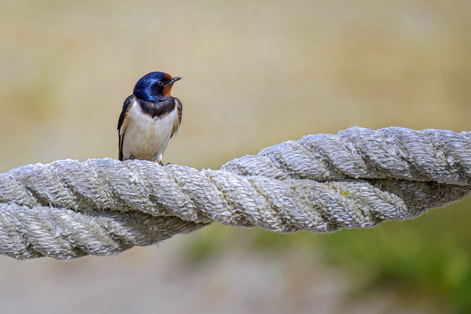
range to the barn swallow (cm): 66
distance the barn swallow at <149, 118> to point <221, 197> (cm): 20
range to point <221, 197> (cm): 49
